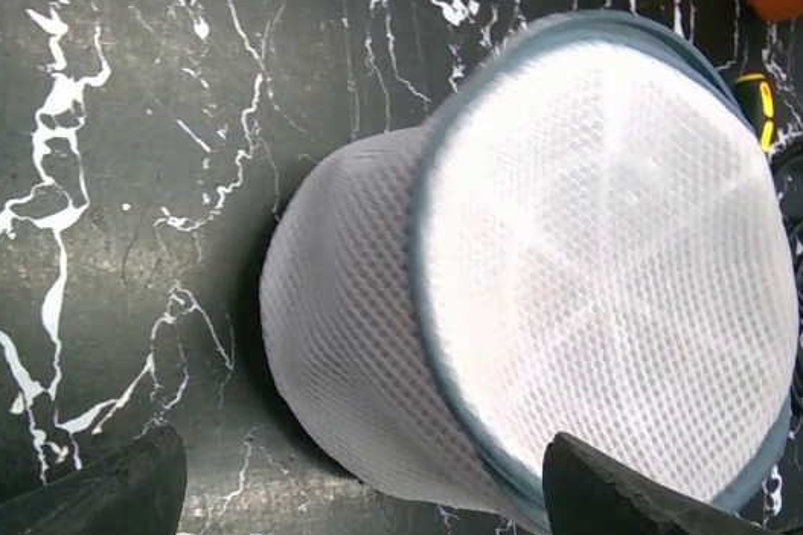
Suppose someone pokes the laundry bag near column 529, row 288 so it slides left in the picture; does it go toward the centre or away from the centre of the frame? Answer: toward the centre
If this photo were rotated 90 degrees counterclockwise, would the laundry bag near column 529, row 288 end up nearer the bottom or top? Answer: top
